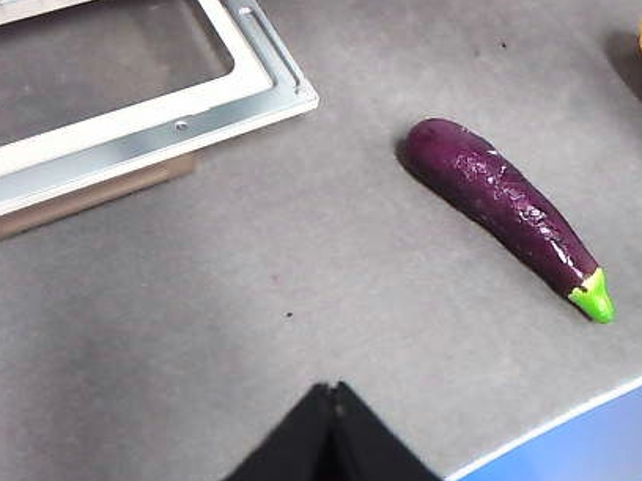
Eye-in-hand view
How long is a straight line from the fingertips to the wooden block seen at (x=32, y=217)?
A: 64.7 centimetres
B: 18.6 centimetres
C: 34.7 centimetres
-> C
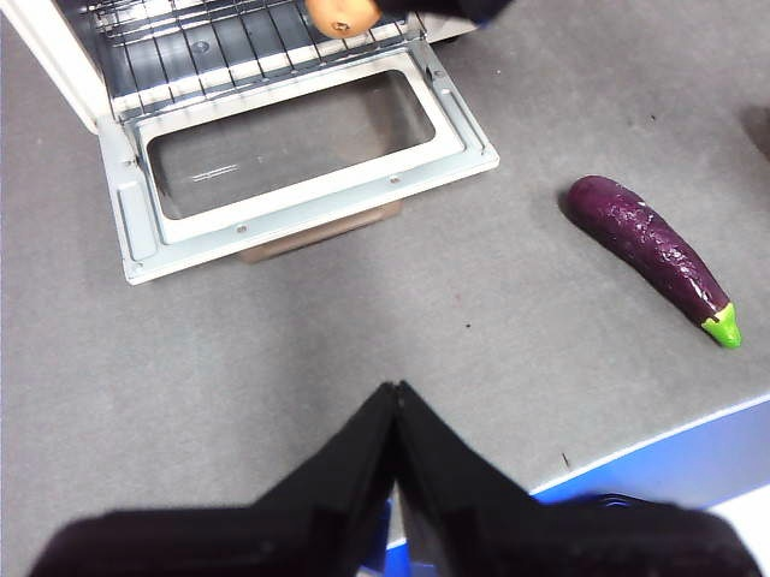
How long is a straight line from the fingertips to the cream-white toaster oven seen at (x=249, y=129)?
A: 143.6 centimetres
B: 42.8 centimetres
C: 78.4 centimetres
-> B
